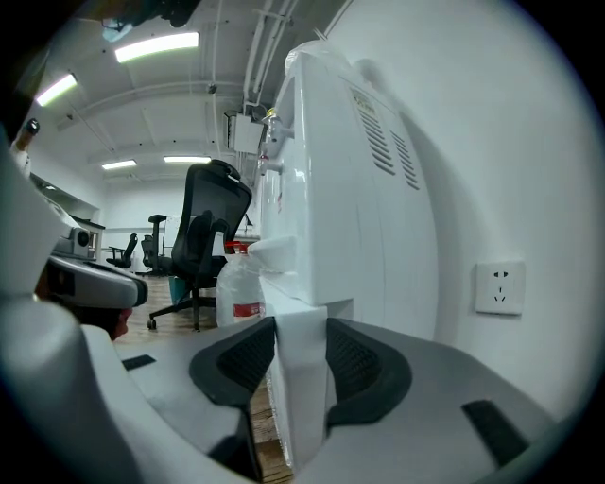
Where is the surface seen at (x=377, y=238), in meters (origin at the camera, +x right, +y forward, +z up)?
(0.076, 0.134, 0.008)

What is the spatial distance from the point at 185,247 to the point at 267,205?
657mm

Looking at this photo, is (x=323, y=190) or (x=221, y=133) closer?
(x=323, y=190)

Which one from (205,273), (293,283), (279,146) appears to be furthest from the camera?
(205,273)

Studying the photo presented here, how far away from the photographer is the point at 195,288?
838mm

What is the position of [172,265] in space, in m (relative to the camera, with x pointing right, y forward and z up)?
(-0.729, 0.636, -0.103)

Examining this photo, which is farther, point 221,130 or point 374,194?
point 221,130

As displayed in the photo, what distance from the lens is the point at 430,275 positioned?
0.184 m

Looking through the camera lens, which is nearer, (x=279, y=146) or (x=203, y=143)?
(x=279, y=146)

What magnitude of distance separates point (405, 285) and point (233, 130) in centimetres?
330.6

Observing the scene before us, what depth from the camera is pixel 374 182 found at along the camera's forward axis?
0.473 ft

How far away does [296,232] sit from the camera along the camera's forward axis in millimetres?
124

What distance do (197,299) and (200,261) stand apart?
0.325 m

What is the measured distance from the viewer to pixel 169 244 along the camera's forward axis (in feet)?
9.872

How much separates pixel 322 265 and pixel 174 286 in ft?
4.812

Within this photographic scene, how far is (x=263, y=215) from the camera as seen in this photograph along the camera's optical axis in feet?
1.180

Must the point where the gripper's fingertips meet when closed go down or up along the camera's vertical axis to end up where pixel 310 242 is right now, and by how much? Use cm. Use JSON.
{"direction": "up", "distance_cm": 5.6}

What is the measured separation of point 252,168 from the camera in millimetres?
3681

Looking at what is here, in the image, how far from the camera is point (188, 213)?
656 millimetres

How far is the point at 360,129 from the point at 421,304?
0.854 feet

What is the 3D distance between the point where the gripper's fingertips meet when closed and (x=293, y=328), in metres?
0.011

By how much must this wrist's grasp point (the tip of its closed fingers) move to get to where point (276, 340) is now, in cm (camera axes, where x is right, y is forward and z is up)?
(-1.4, -0.5, -2.2)

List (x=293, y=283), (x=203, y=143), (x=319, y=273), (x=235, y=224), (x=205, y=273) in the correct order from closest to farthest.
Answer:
(x=319, y=273), (x=293, y=283), (x=205, y=273), (x=235, y=224), (x=203, y=143)

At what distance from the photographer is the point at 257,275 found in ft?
1.939

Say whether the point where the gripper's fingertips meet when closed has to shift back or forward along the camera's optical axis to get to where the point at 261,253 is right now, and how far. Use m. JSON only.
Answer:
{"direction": "forward", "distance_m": 0.051}

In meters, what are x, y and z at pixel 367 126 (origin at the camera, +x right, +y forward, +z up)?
(0.094, 0.159, 0.174)

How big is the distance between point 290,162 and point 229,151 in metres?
3.890
